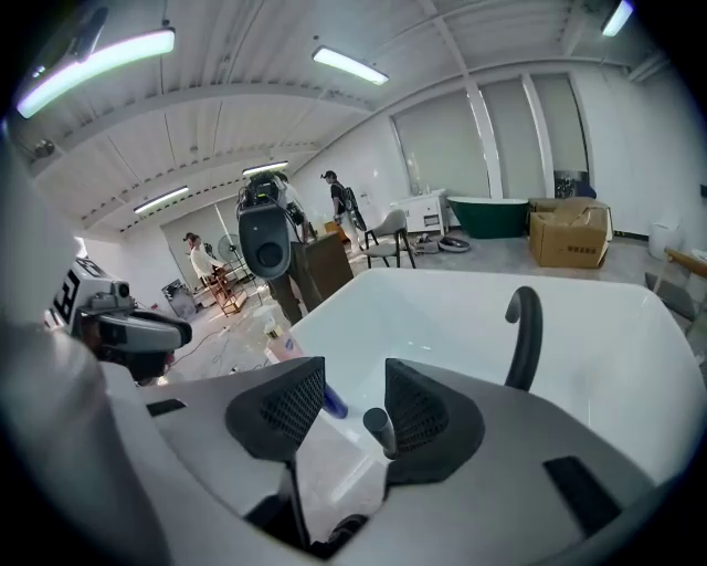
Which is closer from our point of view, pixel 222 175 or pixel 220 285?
pixel 220 285

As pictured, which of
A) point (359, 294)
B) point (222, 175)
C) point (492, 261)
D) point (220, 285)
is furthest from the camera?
point (222, 175)

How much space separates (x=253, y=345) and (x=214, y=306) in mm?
2730

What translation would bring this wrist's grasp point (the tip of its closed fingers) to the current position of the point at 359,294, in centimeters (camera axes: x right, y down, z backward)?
(5.1, 3.8, -82.4)

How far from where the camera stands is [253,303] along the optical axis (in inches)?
110.12

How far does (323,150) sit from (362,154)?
1381 millimetres

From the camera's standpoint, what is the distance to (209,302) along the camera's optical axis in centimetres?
357.5

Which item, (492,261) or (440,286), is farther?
(492,261)

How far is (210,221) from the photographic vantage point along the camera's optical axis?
399.6 cm

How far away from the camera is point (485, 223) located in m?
2.052

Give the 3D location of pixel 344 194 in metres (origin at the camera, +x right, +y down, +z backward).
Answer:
(-0.138, -1.533, -2.833)

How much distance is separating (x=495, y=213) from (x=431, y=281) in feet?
7.352

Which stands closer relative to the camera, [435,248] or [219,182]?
[435,248]

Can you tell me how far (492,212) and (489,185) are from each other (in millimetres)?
832

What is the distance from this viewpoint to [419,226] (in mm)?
3010

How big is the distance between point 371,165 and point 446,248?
2.704 meters

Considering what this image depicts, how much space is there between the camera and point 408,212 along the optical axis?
3.009 meters

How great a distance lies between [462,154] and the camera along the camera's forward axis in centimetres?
226.1

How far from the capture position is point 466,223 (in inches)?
90.37

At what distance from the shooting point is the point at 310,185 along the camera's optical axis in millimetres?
4960

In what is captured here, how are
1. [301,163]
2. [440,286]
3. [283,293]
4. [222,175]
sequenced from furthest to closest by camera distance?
[301,163] > [222,175] > [283,293] > [440,286]

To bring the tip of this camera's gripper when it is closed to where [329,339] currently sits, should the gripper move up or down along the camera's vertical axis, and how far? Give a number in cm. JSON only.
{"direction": "down", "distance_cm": 25.1}

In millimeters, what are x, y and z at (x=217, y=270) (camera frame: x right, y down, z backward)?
(-2623, -157, -2729)

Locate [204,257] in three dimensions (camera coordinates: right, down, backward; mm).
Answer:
(-2732, -398, -2498)

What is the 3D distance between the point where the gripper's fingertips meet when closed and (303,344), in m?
0.681

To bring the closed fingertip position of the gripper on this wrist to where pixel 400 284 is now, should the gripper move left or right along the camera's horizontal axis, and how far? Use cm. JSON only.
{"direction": "right", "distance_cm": 27.0}

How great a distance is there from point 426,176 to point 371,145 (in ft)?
4.740
